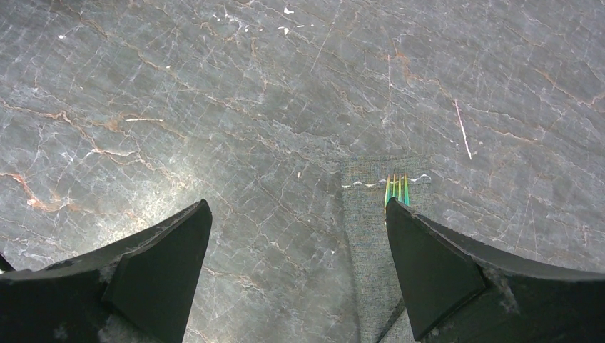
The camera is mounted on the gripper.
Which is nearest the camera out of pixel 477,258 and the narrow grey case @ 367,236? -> Pixel 477,258
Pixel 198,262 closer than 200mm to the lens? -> Yep
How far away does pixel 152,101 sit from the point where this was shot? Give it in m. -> 0.297m
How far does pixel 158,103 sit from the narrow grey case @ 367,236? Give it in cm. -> 23.5cm
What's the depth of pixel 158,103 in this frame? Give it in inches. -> 11.7in
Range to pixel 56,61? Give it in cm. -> 29.3cm
